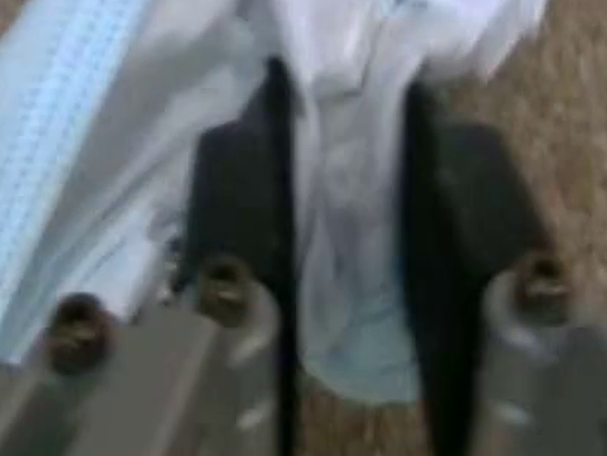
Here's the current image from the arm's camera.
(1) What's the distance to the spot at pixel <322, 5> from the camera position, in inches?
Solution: 4.8
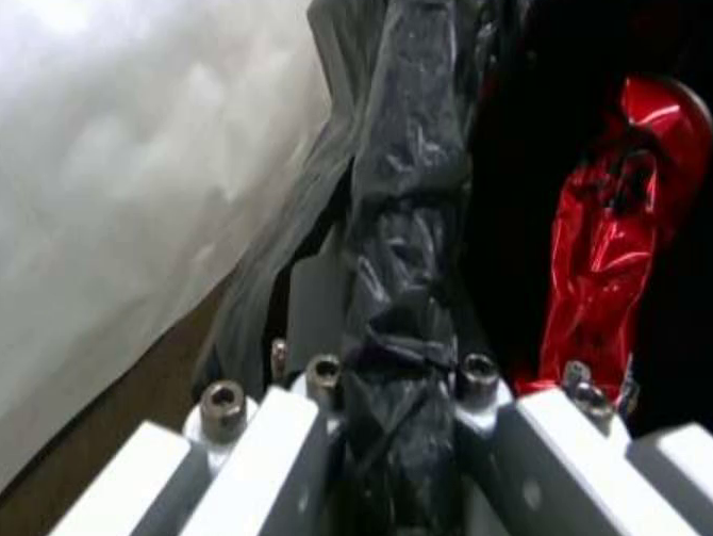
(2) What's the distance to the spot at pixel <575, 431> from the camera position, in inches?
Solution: 3.2
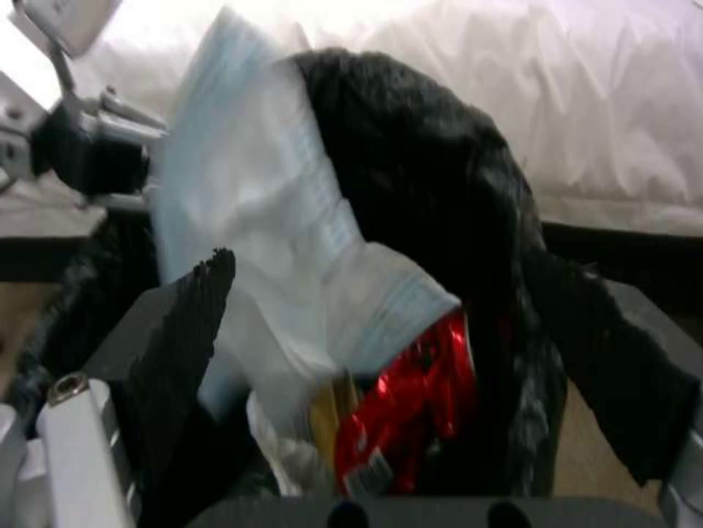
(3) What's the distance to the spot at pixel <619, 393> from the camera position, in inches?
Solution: 3.3
